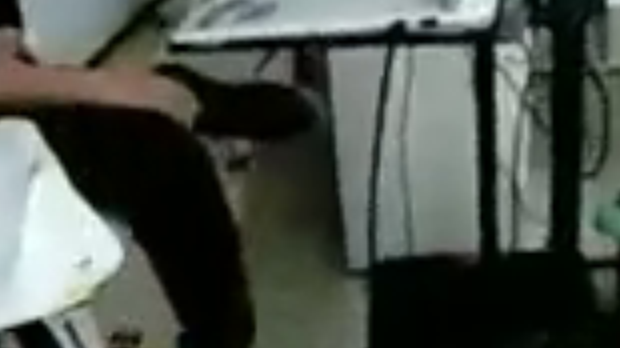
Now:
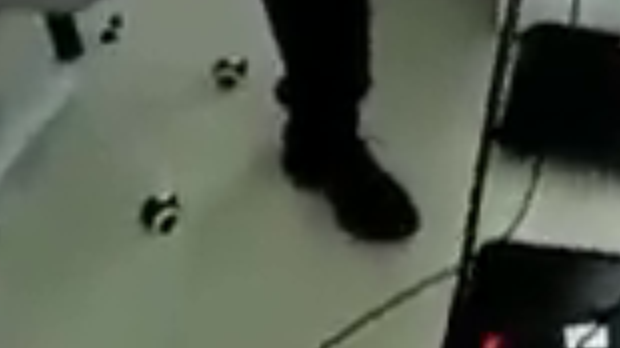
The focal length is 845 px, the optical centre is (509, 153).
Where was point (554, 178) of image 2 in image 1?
out of view
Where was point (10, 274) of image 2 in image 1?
out of view
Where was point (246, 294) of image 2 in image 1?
out of view
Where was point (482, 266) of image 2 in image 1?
out of view
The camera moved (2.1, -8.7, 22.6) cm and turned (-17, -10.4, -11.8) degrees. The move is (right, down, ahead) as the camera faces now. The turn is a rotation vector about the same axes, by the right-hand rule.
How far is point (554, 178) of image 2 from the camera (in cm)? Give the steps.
In image 1: out of view, so can't triangulate
Depth by eye ≈ 139.0 cm
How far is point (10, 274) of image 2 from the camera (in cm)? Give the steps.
In image 1: out of view, so can't triangulate
Depth by eye ≈ 116.4 cm
